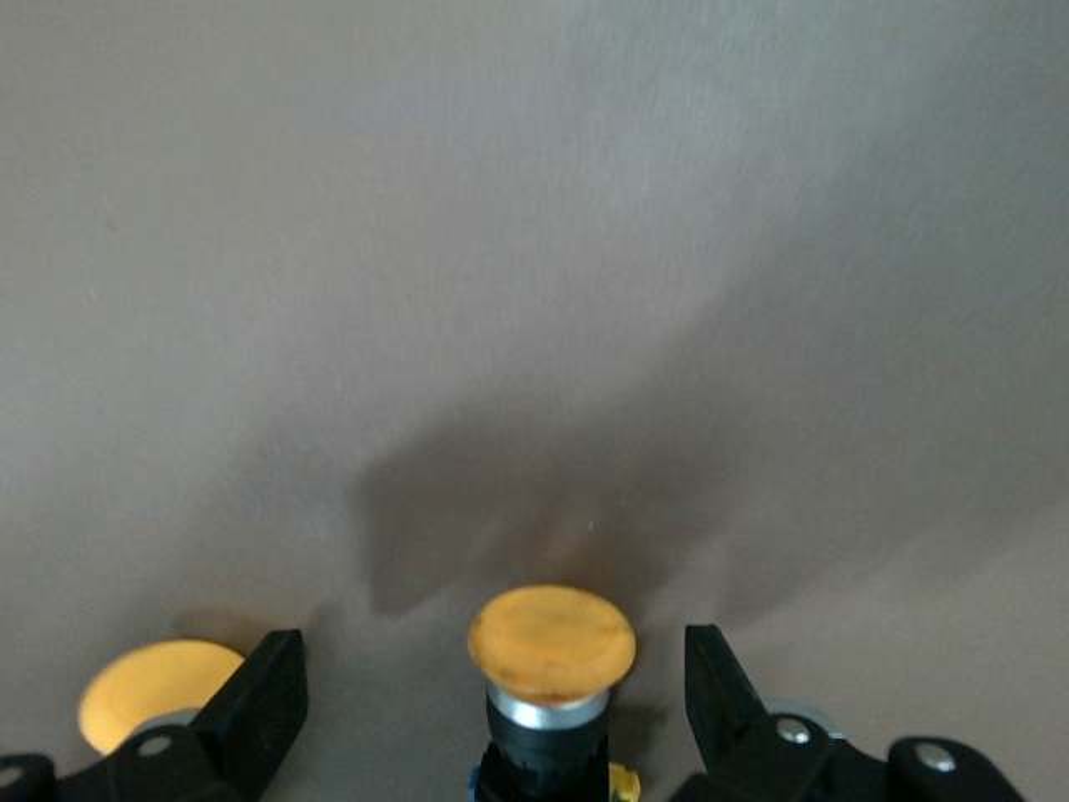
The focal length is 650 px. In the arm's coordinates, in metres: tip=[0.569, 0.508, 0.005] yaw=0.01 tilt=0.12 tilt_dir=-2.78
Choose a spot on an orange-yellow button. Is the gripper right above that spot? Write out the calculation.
Orange-yellow button: pixel (552, 649)
Going straight down, the gripper lands at: (496, 638)
Offset right in the image ≈ 0.016 m
Offset up in the image ≈ 0.010 m
Image right, in the arm's axes = (cos(yaw), sin(yaw)) = (cos(0.01), sin(0.01)) = (1.000, 0.010)
Image up, in the arm's axes = (-sin(yaw), cos(yaw)) = (-0.010, 1.000)
Move = offset right * image right + offset up * image up = 0.016 * (1.000, 0.010) + 0.010 * (-0.010, 1.000) = (0.016, 0.010) m
Goal = tip + move = (0.569, 0.508) + (0.016, 0.010) = (0.585, 0.518) m
Length of the move = sqrt(0.016^2 + 0.010^2) = 0.019 m
Lined up (within 0.02 m)? 0.019 < 0.02, so yes
